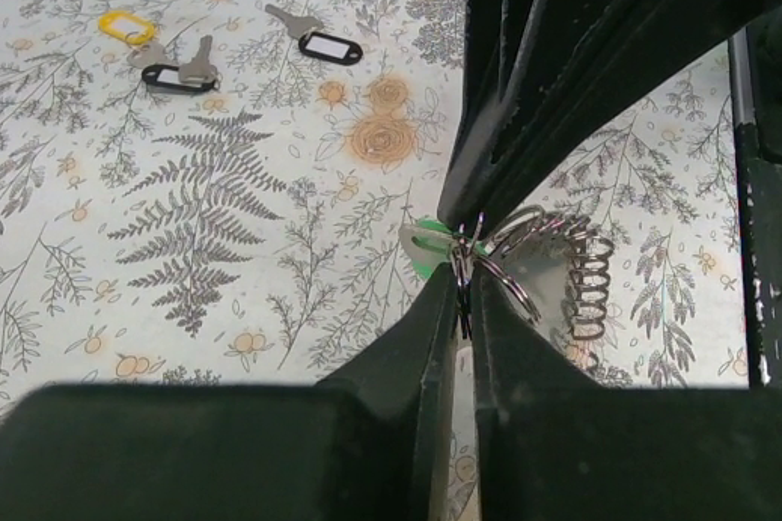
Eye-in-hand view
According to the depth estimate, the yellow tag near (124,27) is 17.0in from the camera.
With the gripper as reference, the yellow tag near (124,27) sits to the left.
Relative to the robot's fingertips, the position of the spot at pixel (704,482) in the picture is lower.
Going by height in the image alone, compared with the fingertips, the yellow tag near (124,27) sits higher.
